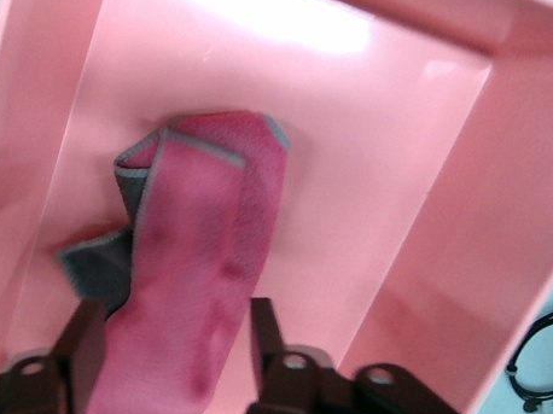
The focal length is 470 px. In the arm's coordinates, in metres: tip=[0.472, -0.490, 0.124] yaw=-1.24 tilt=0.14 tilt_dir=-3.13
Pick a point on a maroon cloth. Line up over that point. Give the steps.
Maroon cloth: at (194, 256)
Going straight down, the gripper lands at: (195, 211)
Offset right in the image ≈ -0.001 m
Offset up in the image ≈ -0.027 m
Image right, in the arm's axes = (cos(yaw), sin(yaw)) = (cos(-1.24), sin(-1.24)) = (0.325, -0.946)
Image up, in the arm's axes = (-sin(yaw), cos(yaw)) = (0.946, 0.325)
Move = offset right · image right + offset up · image up = -0.001 · (0.325, -0.946) + (-0.027) · (0.946, 0.325) = (-0.026, -0.008) m
New position = tip + move = (0.472, -0.490) + (-0.026, -0.008) = (0.446, -0.498) m
Distance to move = √((-0.026)² + (-0.008)²) = 0.027 m
Already lined up (within 0.02 m)? 0.027 ≥ 0.02, so no
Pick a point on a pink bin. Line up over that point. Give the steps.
Pink bin: at (24, 99)
Going straight down, the gripper lands at: (195, 211)
Offset right in the image ≈ -0.073 m
Offset up in the image ≈ 0.068 m
Image right, in the arm's axes = (cos(yaw), sin(yaw)) = (cos(-1.24), sin(-1.24)) = (0.325, -0.946)
Image up, in the arm's axes = (-sin(yaw), cos(yaw)) = (0.946, 0.325)
Move = offset right · image right + offset up · image up = -0.073 · (0.325, -0.946) + 0.068 · (0.946, 0.325) = (0.041, 0.091) m
New position = tip + move = (0.472, -0.490) + (0.041, 0.091) = (0.513, -0.399) m
Distance to move = √(0.041² + 0.091²) = 0.100 m
Already lined up (within 0.02 m)? 0.100 ≥ 0.02, so no
